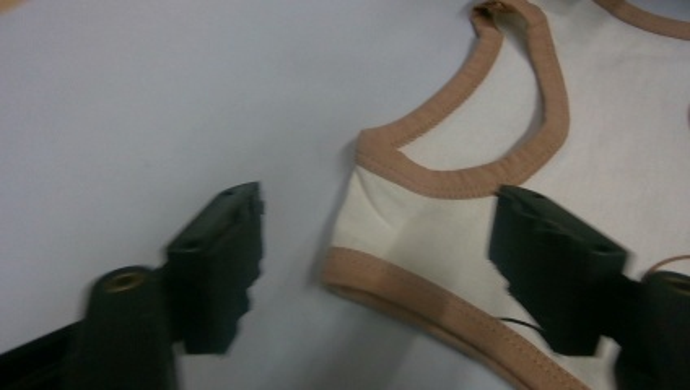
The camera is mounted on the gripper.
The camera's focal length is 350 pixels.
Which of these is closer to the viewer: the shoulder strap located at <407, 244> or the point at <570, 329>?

The point at <570, 329>

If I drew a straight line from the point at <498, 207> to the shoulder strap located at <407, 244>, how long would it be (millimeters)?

Around 41 mm

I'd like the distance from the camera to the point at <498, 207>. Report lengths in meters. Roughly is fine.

Around 0.09 m

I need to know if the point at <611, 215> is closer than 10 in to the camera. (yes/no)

Yes

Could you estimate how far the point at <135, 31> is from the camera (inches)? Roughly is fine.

Around 6 in

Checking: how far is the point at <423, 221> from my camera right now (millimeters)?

Around 128 mm

